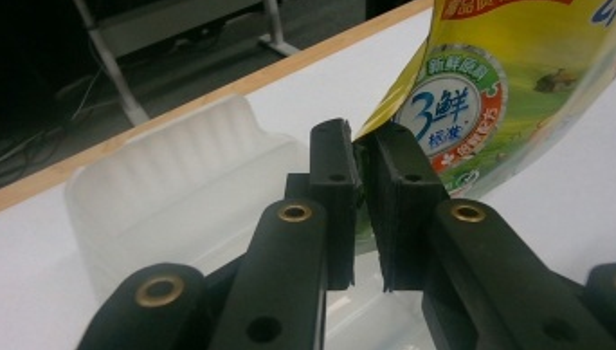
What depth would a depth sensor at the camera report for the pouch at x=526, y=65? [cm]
9.6
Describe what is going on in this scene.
A two-fingered gripper is holding the edge of a yellow and green printed bag with Chinese writing on it. Below it, a translucent plastic container sits on a white table with a wood-coloured edge. Beyond the table there is a dark floor with some metal legs and cables.
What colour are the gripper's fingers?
Black
